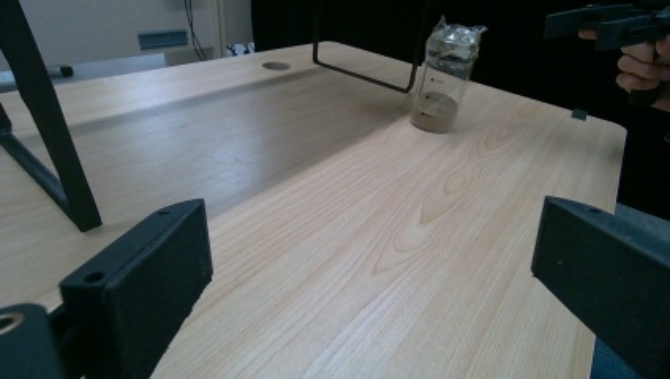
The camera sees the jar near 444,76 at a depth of 0.49 m.
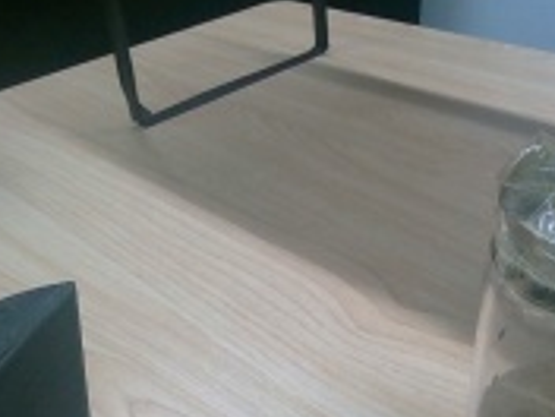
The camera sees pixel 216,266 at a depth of 0.43 m.
